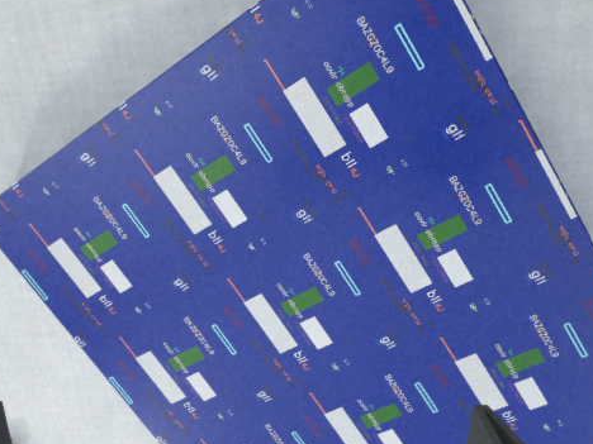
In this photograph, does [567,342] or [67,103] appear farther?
[67,103]

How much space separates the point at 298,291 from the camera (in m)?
0.206

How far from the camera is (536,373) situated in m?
0.199

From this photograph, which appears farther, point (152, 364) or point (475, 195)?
point (152, 364)

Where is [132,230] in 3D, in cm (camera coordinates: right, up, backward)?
(-6.2, -0.3, -21.1)

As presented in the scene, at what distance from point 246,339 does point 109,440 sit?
0.123 m

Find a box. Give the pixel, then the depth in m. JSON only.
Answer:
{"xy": [328, 246], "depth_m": 0.197}

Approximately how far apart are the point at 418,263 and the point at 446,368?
0.145 ft

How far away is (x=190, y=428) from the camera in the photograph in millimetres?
241

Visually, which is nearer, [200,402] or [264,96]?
[264,96]

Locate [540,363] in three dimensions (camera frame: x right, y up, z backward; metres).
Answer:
(0.087, -0.051, -0.197)

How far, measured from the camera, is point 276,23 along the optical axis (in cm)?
17.3

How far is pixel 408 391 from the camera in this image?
0.212 m

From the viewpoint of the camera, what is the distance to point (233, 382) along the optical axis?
227 millimetres

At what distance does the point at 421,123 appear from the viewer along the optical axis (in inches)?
6.89

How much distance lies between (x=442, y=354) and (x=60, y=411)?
0.201 m

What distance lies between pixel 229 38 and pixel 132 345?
131 mm

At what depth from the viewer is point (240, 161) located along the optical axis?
19.2 cm
